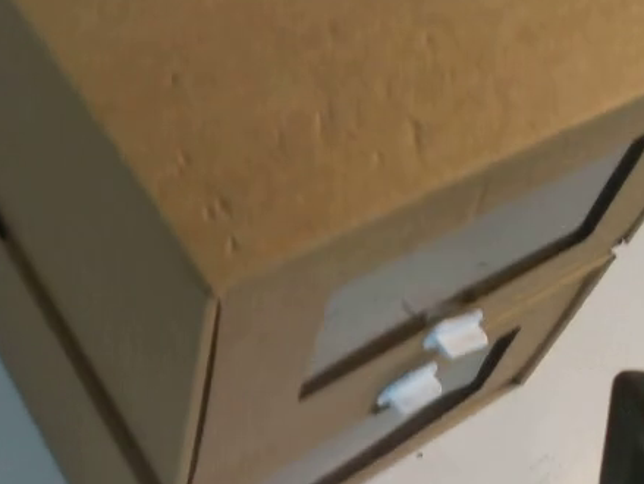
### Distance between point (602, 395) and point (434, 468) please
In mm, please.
105

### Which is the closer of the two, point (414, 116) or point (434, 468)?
point (414, 116)

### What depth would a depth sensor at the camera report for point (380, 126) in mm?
230

